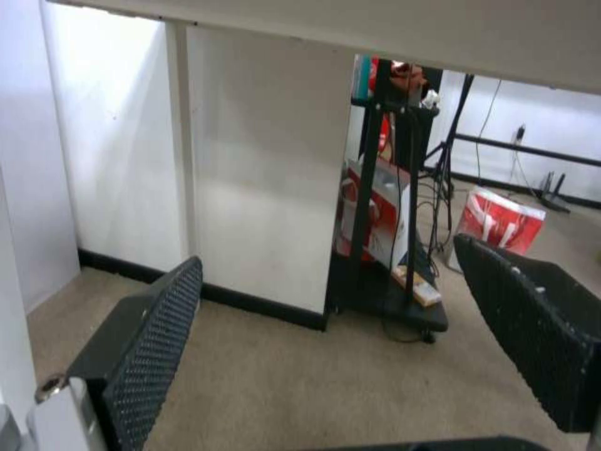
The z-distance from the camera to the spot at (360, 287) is 112.8 cm.
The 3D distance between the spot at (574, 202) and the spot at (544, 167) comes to 38.0 cm.
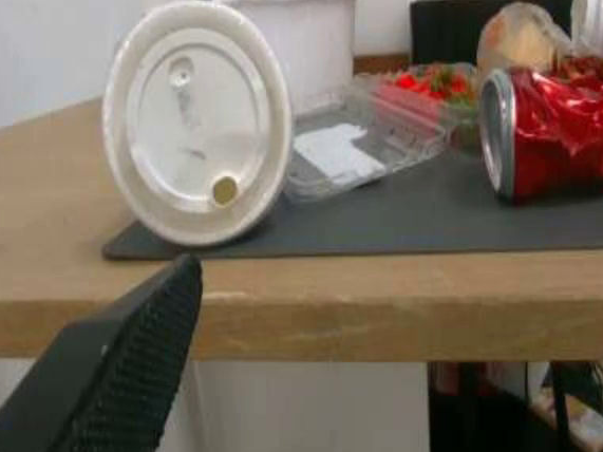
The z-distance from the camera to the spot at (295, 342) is 21.3 cm.
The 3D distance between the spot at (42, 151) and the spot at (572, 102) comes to 46.6 cm.
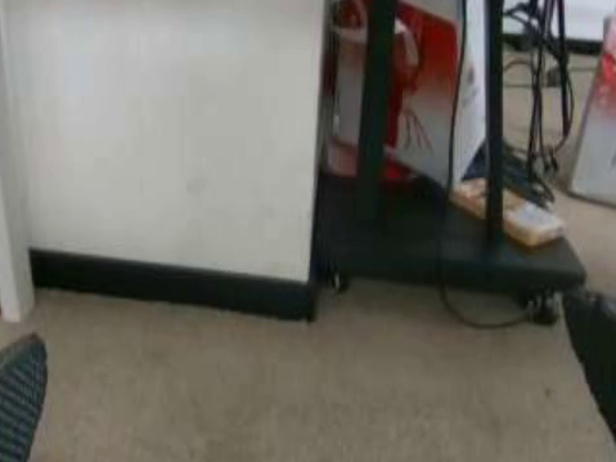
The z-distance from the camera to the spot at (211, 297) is 96.3 cm.
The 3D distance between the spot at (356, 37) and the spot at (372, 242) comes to 24.8 cm.
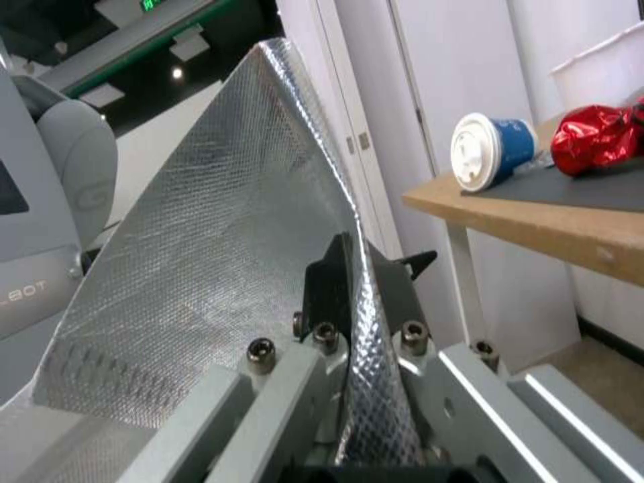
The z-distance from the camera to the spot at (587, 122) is 32.4 cm.
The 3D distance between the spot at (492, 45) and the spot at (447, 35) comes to 17.5 cm.
